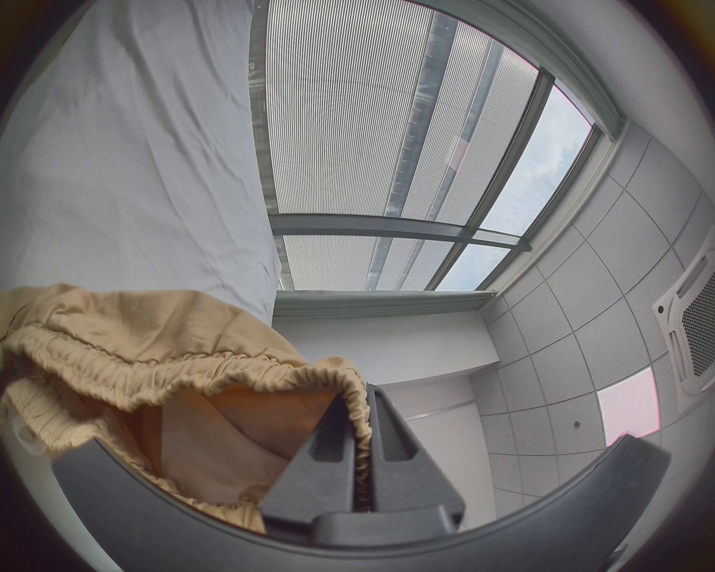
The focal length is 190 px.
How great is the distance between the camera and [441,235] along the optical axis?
1.473 m

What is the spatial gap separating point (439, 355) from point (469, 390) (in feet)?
3.925

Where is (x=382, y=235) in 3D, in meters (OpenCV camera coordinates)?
(0.185, -0.380, 1.407)

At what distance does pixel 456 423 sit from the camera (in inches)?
87.91

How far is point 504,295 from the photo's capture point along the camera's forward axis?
2.139 m

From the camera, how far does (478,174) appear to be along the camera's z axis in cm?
117.5

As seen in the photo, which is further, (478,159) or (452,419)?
(452,419)

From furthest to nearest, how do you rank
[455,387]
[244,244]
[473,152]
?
[455,387] > [473,152] > [244,244]

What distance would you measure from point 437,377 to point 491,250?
62.97 inches

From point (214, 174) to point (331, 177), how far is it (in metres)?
0.804

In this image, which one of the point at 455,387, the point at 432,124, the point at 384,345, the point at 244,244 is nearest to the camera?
the point at 244,244

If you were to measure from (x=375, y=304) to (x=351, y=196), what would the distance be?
1.134 m

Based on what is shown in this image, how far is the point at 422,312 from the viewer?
7.663 ft

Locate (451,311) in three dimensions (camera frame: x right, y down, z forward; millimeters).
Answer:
(1290, 346, 2465)

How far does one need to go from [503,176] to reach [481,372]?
2.624 m

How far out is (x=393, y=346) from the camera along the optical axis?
6.857 feet

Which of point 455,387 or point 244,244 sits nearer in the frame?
point 244,244

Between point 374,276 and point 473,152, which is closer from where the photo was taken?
point 473,152

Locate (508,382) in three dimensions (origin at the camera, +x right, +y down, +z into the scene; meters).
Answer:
(1.965, 1.253, 1.936)

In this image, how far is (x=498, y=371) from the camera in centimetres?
214.6

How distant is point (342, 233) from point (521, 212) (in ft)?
5.858

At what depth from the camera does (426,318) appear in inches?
93.04

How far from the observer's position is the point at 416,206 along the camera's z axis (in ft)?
4.582
